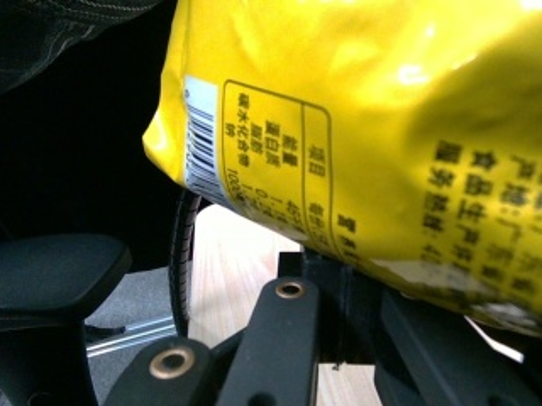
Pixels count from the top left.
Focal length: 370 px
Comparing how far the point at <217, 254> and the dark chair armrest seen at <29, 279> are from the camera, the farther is the point at <217, 254>.
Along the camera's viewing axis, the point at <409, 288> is 64 mm out.
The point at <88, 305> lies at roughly 271 mm from the camera.
